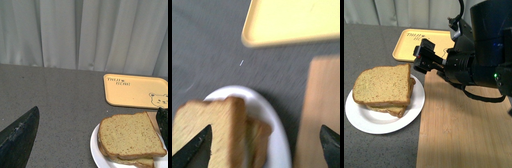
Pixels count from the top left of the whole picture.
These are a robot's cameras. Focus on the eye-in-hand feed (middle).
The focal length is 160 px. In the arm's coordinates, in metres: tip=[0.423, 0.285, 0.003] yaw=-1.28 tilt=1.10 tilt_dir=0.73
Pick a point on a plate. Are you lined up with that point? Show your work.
Plate: pixel (279, 143)
Going straight down, the gripper lands at: (311, 142)
Error right in the picture ≈ -0.031 m
Error up in the picture ≈ 0.000 m
Picture right, in the arm's axes = (cos(yaw), sin(yaw)) = (cos(-1.28), sin(-1.28)) = (0.287, -0.958)
Picture up, in the arm's axes = (-sin(yaw), cos(yaw)) = (0.958, 0.287)
Move = error right · picture right + error up · picture up = -0.031 · (0.287, -0.958) + 0.000 · (0.958, 0.287) = (-0.009, 0.030) m
Target = tip + move = (0.423, 0.285) + (-0.009, 0.030) = (0.414, 0.315) m
Distance to move = √((-0.009)² + 0.030²) = 0.031 m
Lined up (within 0.02 m)? 0.031 ≥ 0.02, so no
